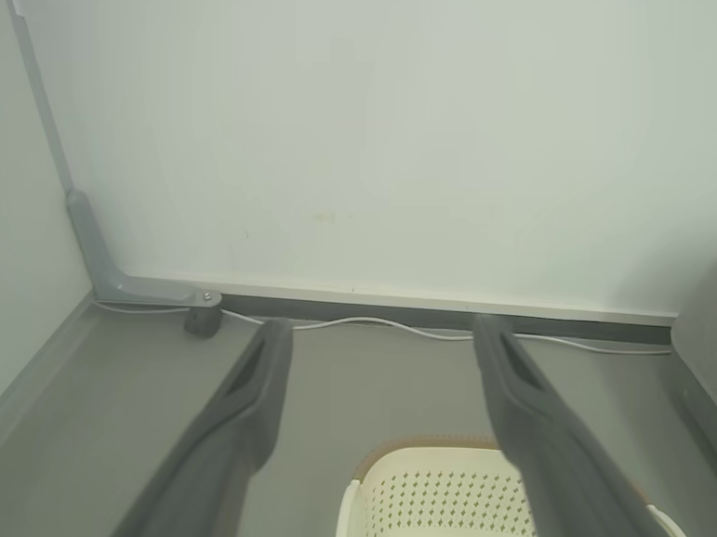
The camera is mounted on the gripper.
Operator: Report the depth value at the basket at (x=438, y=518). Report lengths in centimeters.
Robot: Around 50.0 cm
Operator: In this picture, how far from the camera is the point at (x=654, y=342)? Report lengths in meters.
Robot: Around 0.819 m
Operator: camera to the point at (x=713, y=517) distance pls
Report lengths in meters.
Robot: Around 0.527 m
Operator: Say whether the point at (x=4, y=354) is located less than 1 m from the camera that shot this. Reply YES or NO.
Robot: YES
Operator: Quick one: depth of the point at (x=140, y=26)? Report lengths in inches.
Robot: Around 23.8 in
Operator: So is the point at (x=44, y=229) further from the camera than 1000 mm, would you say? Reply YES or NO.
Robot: NO
